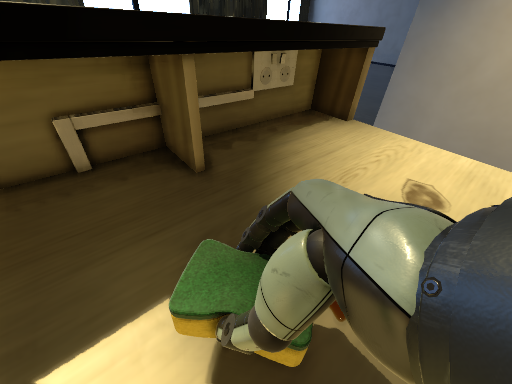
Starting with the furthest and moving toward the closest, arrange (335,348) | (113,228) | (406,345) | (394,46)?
(394,46) > (113,228) > (335,348) > (406,345)

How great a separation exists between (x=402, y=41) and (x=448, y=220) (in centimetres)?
1036.8

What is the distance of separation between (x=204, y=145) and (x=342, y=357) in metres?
0.429

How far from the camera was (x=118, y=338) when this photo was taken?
0.196 meters

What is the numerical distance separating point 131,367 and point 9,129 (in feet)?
1.194

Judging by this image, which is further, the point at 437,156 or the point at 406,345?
the point at 437,156

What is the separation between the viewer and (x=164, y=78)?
364 mm

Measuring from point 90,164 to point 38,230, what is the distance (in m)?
0.146

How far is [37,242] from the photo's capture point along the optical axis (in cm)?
27.0

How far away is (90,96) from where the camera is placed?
360 mm

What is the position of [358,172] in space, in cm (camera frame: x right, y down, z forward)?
(19.7, -3.8, 43.8)

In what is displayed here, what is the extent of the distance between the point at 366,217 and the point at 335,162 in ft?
1.376

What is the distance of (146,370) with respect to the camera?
179mm

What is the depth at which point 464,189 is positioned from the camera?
409 mm

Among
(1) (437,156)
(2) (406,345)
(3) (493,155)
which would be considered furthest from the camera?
(3) (493,155)

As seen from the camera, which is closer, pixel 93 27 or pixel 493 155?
pixel 93 27

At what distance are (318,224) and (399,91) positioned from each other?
181.6 cm

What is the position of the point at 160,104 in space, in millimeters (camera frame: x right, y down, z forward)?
(-176, -161, 419)

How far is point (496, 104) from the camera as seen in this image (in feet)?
3.918

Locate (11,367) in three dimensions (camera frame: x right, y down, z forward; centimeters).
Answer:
(-18.9, 13.6, 17.6)

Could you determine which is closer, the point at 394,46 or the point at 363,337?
the point at 363,337

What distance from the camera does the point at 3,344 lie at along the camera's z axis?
188 mm

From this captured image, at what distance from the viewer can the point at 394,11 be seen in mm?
7549
